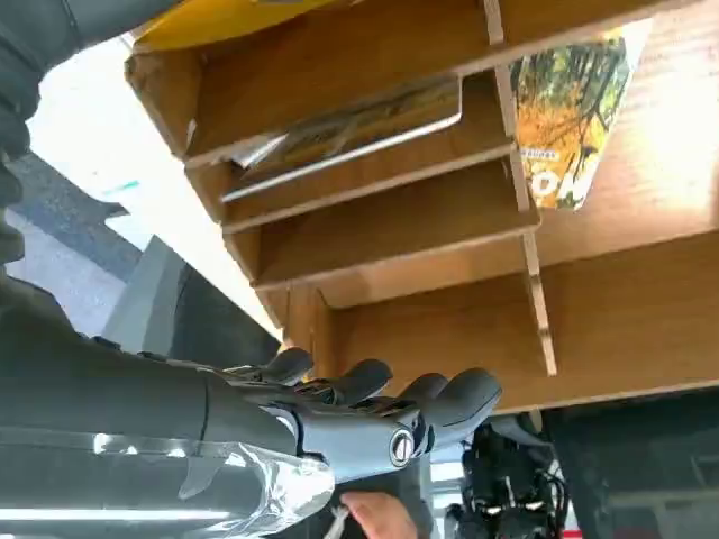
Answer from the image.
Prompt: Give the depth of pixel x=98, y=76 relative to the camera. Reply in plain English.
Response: Somewhere near 20.2 centimeters.

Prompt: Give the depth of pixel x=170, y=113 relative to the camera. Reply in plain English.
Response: Somewhere near 15.0 centimeters.

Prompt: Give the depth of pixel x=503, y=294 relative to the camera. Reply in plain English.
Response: Somewhere near 22.8 centimeters.

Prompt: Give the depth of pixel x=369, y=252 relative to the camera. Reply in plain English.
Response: Somewhere near 17.1 centimeters.

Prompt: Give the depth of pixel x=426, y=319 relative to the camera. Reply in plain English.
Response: Somewhere near 23.4 centimeters.

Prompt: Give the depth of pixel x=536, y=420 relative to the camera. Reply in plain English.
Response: Somewhere near 125.9 centimeters.

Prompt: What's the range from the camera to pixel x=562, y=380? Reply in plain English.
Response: Roughly 20.2 centimeters from the viewpoint.

